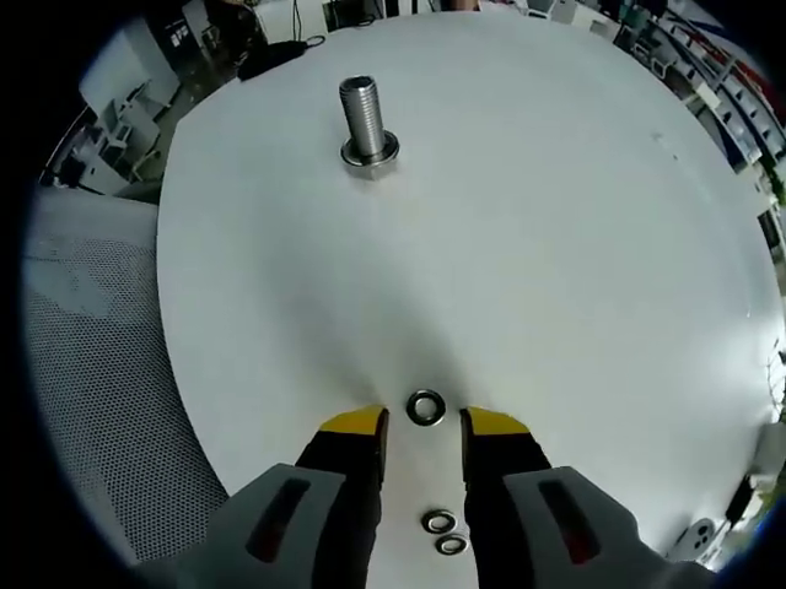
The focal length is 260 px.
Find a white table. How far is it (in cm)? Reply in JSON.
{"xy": [553, 221], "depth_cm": 14.4}
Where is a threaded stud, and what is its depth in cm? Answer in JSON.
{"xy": [365, 120], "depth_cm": 11.2}
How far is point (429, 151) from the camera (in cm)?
15.7
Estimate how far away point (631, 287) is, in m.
0.132
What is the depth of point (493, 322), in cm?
13.0
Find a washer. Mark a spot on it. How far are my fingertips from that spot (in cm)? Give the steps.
Where the fingertips would meet: pixel (433, 401), depth ~ 12.8 cm
Washer: pixel (425, 406), depth ~ 12.1 cm
Forward = object depth - fingertip depth = 12.1 - 12.8 = -0.7 cm
Right of the fingertips ~ -0.5 cm
Down from the fingertips ~ 0.0 cm
Distance = sqrt(forward**2 + right**2 + down**2) = sqrt((-0.7)**2 + (-0.5)**2 + 0.0**2) = 0.9 cm
